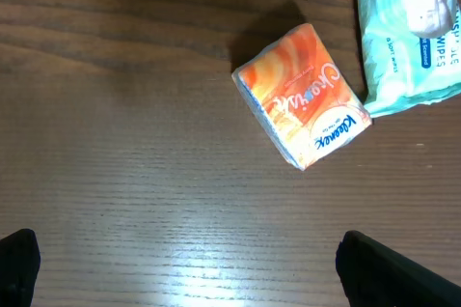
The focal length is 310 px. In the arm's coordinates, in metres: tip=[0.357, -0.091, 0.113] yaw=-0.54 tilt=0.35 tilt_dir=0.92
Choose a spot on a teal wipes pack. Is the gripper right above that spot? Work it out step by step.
Teal wipes pack: at (421, 69)
Going straight down, the gripper lands at: (179, 167)
Gap right in the picture ≈ 0.139 m
Gap up in the picture ≈ 0.065 m
Picture right, in the arm's axes = (cos(yaw), sin(yaw)) = (cos(-0.54), sin(-0.54)) = (0.858, -0.514)
Picture up, in the arm's axes = (-sin(yaw), cos(yaw)) = (0.514, 0.858)
Move = gap right × picture right + gap up × picture up = 0.139 × (0.858, -0.514) + 0.065 × (0.514, 0.858) = (0.153, -0.016) m
New position = tip + move = (0.357, -0.091) + (0.153, -0.016) = (0.510, -0.107) m
Distance to move = √(0.153² + (-0.016)²) = 0.154 m
Lined up (within 0.02 m)? 0.154 ≥ 0.02, so no
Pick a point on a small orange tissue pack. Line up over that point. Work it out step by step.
Small orange tissue pack: at (312, 116)
Going straight down, the gripper lands at: (179, 167)
Gap right in the picture ≈ 0.077 m
Gap up in the picture ≈ 0.037 m
Picture right, in the arm's axes = (cos(yaw), sin(yaw)) = (cos(-0.54), sin(-0.54)) = (0.858, -0.514)
Picture up, in the arm's axes = (-sin(yaw), cos(yaw)) = (0.514, 0.858)
Move = gap right × picture right + gap up × picture up = 0.077 × (0.858, -0.514) + 0.037 × (0.514, 0.858) = (0.085, -0.008) m
New position = tip + move = (0.357, -0.091) + (0.085, -0.008) = (0.442, -0.099) m
Distance to move = √(0.085² + (-0.008)²) = 0.085 m
Lined up before the move (within 0.02 m)? 0.085 ≥ 0.02, so no
